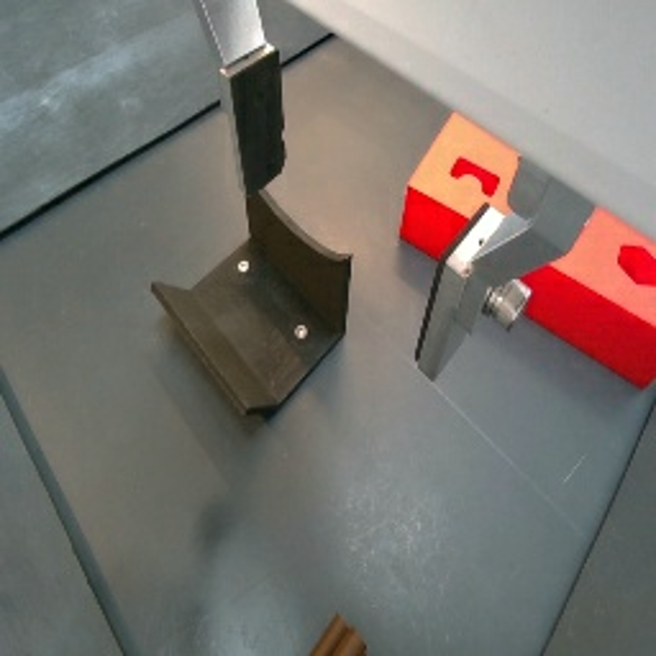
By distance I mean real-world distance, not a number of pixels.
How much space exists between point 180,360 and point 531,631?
0.289 meters

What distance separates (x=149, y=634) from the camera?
0.244 m

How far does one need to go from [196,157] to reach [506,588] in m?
0.419

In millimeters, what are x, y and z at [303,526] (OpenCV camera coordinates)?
(-12, 102, 274)

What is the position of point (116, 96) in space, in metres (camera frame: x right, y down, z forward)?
(-0.221, -0.188, 0.429)

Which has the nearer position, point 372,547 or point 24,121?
point 372,547

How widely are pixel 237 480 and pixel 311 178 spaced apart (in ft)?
0.842

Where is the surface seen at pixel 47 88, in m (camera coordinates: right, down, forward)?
(-0.275, -0.181, 0.398)

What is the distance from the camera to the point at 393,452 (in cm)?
29.9

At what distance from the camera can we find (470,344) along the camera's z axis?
342mm

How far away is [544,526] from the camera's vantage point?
27.7cm

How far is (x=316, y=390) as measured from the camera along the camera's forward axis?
32.0 cm

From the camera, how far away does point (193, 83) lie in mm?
468

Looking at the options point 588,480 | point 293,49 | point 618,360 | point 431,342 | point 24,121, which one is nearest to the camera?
point 431,342

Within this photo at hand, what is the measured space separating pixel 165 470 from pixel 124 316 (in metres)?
0.119

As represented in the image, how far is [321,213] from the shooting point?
410 millimetres

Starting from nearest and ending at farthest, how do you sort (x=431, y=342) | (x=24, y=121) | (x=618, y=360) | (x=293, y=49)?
(x=431, y=342) < (x=618, y=360) < (x=24, y=121) < (x=293, y=49)

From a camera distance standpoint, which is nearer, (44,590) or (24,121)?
(44,590)

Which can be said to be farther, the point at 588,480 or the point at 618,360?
the point at 618,360

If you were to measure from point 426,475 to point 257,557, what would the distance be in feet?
0.416

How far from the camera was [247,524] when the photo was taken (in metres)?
0.274

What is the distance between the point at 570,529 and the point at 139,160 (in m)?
0.478

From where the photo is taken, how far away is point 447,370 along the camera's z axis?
1.084 ft
